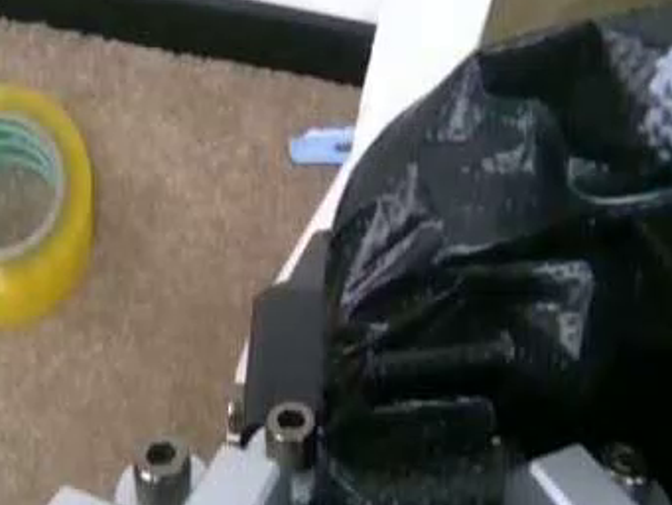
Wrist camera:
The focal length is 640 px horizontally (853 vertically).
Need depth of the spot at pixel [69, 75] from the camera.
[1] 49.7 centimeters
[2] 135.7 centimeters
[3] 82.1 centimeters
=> [1] 49.7 centimeters
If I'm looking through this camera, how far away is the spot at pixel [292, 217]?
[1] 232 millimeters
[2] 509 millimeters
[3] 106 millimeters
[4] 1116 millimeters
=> [2] 509 millimeters
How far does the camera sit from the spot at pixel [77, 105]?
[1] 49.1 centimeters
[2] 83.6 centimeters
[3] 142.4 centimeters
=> [1] 49.1 centimeters
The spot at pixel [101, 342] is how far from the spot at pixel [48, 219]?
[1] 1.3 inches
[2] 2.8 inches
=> [2] 2.8 inches
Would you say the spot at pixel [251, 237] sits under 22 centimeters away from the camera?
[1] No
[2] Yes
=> [1] No
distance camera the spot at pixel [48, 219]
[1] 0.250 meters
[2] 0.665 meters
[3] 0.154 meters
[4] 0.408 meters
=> [4] 0.408 meters
